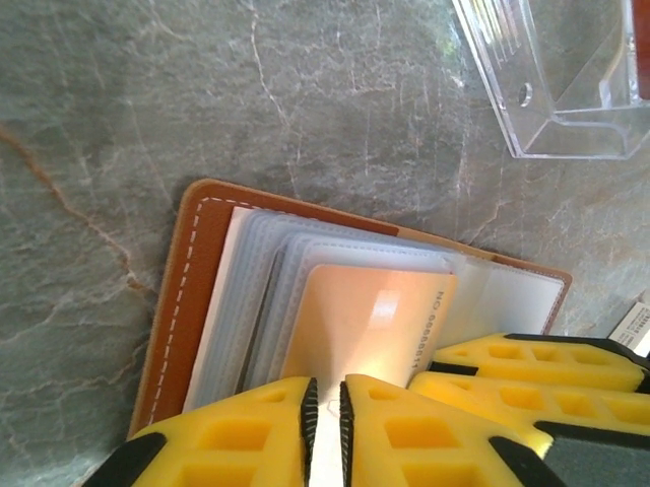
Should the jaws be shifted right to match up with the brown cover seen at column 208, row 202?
no
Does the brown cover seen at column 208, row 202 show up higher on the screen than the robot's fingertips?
Yes.
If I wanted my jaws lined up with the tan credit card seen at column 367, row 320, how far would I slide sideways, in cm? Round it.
Roughly 1 cm to the right.
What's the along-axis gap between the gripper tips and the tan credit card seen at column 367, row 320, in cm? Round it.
Around 1 cm to go.
